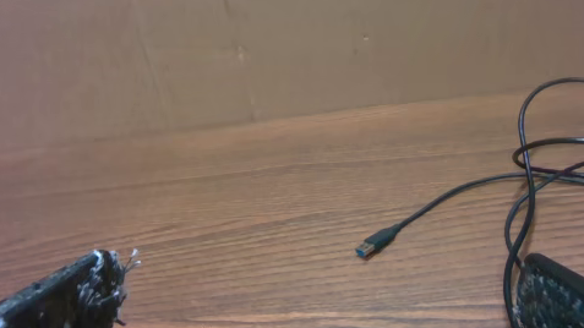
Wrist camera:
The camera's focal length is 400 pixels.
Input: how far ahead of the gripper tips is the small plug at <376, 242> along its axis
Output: Approximately 20.5cm
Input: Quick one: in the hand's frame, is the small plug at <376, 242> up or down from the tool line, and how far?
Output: Down 16.8cm
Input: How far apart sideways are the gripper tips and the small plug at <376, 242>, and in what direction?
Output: Right 4.3cm
